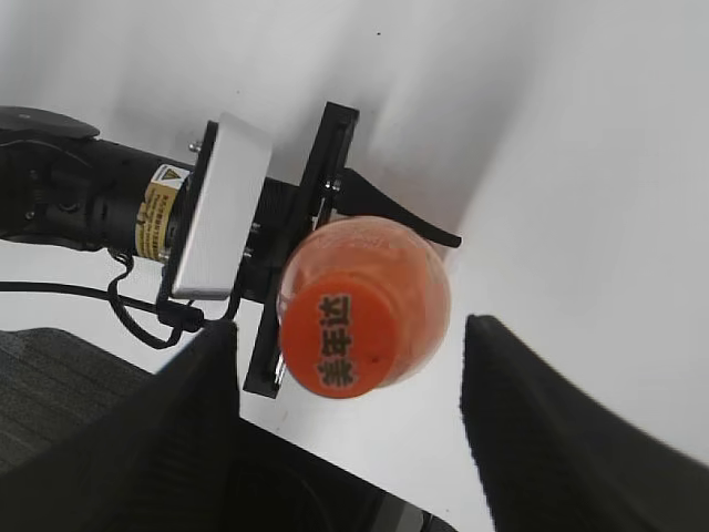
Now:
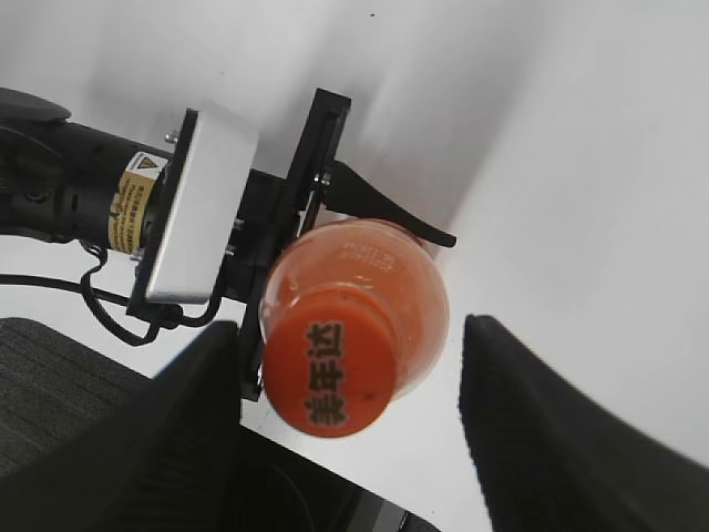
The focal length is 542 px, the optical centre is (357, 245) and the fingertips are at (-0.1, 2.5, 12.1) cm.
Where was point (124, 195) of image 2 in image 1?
[150, 204]
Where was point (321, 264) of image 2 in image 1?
[331, 251]
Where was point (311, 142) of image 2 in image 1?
[322, 151]
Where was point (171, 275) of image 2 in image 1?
[195, 272]
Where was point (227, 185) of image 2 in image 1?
[245, 190]
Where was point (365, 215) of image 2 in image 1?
[372, 214]
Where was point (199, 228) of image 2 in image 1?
[220, 229]
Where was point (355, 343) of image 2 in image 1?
[361, 313]
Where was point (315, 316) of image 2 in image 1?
[325, 290]
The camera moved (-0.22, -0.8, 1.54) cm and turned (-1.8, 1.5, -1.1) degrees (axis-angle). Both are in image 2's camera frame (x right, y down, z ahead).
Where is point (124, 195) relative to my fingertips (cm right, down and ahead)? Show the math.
Match in image 1: (150, 204)
Lens distortion: small
With the camera's turn undone = (150, 204) rotated by (1.8, -1.5, 1.1) degrees = (134, 182)
Disparity in y = 182 - 195 = -13 px
Pixels from centre = 182 - 245 = -63 px
Depth = (focal length * move down - pixels from centre * move ahead) / disparity = (542 * (-0.8) - (-63) * 1.54) / (-13) = (-433.6 - (-97.02)) / (-13) = -336.58 / (-13) = 25.9 cm
Right of the camera = (x - centre x) * depth / focal length = (124 - 357) * 25.9 / 542 = -11.1 cm
Down from the camera = (y - centre y) * depth / focal length = (195 - 245) * 25.9 / 542 = -2.4 cm
Offset = (right, down, depth) - fingertips = (-11.1, -2.4, 25.9) - (-0.1, 2.5, 12.1) = (-11.0, -4.9, 13.8) cm
Between the fingers? no
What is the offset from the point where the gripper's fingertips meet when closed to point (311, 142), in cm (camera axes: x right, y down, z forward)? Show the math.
Match in image 1: (322, 151)
Lens distortion: small
With the camera's turn undone = (322, 151) rotated by (1.8, -1.5, 1.1) degrees = (309, 132)
Disparity in y = 132 - 142 = -10 px
Pixels from centre = 132 - 245 = -113 px
Depth = (focal length * move down - pixels from centre * move ahead) / disparity = (542 * (-0.8) - (-113) * 1.54) / (-10) = (-433.6 - (-174.02)) / (-10) = -259.58 / (-10) = 26.0 cm
Right of the camera = (x - centre x) * depth / focal length = (311 - 357) * 26.0 / 542 = -2.2 cm
Down from the camera = (y - centre y) * depth / focal length = (142 - 245) * 26.0 / 542 = -4.9 cm
Offset = (right, down, depth) - fingertips = (-2.2, -4.9, 26.0) - (-0.1, 2.5, 12.1) = (-2.1, -7.4, 13.9) cm
Between the fingers? no
